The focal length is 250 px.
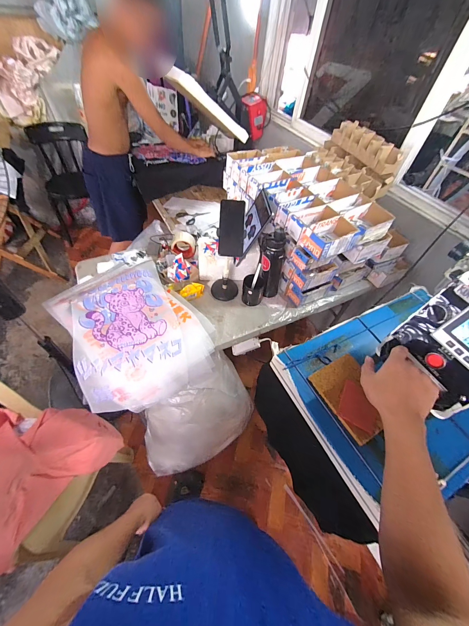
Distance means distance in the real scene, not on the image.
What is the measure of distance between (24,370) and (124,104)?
164.4 centimetres

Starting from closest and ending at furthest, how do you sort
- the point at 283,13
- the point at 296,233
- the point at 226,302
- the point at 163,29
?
the point at 296,233, the point at 226,302, the point at 163,29, the point at 283,13

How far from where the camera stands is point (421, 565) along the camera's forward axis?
0.962 feet

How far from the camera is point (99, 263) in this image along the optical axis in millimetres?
1072

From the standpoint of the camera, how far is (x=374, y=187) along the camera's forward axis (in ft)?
3.310

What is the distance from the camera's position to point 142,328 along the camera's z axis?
0.775m

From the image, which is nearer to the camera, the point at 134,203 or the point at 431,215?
the point at 431,215

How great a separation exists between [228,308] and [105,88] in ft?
3.788

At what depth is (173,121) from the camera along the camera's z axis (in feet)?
6.867

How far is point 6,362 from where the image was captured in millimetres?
1666

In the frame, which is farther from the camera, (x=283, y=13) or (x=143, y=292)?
(x=283, y=13)

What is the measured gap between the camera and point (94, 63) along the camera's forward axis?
1075 millimetres

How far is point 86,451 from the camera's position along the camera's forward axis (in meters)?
0.910

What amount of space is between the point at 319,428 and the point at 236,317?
0.505 metres

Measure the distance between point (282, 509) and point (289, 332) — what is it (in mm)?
1028

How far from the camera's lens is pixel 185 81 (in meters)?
1.222

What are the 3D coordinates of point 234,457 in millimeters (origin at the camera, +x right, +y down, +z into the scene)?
(1, 763, 1335)

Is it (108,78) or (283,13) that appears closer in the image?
(108,78)

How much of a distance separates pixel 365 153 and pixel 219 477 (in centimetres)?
164.3

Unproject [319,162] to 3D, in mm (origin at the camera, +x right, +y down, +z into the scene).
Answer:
(382, -677, 1140)

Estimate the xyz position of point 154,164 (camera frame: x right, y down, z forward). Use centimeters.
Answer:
(-49.5, -91.3, 155.5)

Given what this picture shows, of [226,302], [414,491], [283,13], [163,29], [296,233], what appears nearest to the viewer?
[414,491]

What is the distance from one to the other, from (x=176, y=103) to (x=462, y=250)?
2.307m
